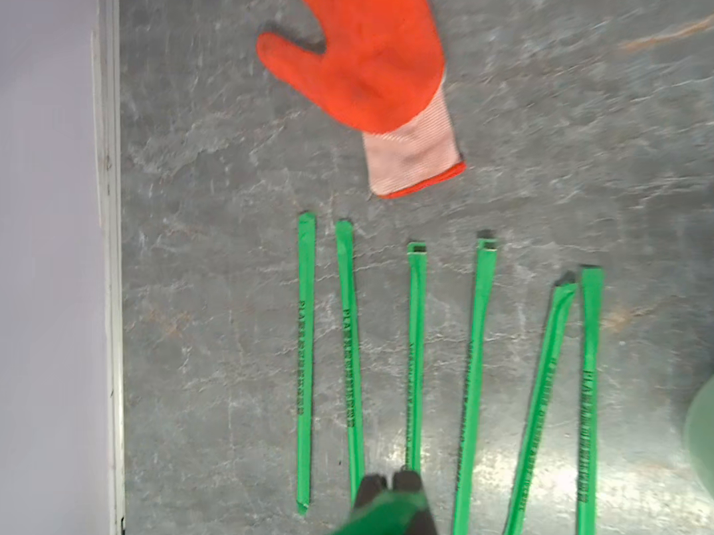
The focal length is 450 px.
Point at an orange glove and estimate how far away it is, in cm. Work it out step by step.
Pixel: (374, 78)
Edges: (260, 56), (429, 8)
Size in pixels = sqrt((429 - 260)**2 + (56 - 8)**2) = 176 px
Physical size ~ 13.0 cm
Distance = focal length * physical size / size in pixels = 450 * 13.0 / 176 = 33.2 cm
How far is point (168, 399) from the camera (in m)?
0.41
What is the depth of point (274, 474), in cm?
38.8
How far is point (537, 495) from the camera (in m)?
0.33
